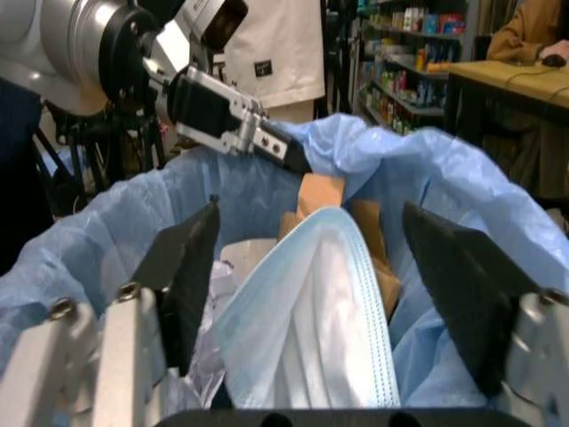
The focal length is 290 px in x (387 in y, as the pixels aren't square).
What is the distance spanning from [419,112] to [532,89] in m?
1.496

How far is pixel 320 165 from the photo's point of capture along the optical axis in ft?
0.790

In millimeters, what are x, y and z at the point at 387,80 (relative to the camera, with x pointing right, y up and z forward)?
(1168, 1122, 3196)

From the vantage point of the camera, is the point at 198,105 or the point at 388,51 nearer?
the point at 198,105

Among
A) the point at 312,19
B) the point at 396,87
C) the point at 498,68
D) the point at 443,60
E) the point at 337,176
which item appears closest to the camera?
the point at 337,176

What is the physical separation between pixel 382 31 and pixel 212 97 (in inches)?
157.00

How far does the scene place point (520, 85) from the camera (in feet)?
3.546

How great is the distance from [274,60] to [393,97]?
2.466 metres

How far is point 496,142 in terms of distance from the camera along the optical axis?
1781mm

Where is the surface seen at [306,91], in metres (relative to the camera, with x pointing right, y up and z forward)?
(0.067, 0.260, 0.808)

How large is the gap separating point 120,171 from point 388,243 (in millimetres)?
2471

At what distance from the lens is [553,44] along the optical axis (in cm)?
143.5

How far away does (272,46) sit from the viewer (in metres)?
0.807

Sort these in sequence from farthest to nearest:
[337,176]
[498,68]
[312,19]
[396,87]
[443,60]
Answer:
1. [396,87]
2. [443,60]
3. [498,68]
4. [312,19]
5. [337,176]

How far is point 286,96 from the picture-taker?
82.1 centimetres

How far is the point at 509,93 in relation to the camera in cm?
114.2

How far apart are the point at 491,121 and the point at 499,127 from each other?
5.1 centimetres

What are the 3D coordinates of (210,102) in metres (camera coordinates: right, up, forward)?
(-0.066, 0.077, 0.263)

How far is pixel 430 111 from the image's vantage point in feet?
7.987

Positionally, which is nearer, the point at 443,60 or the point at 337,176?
the point at 337,176

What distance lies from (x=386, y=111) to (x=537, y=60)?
185.3 cm

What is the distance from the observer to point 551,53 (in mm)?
1366

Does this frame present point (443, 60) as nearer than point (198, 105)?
No
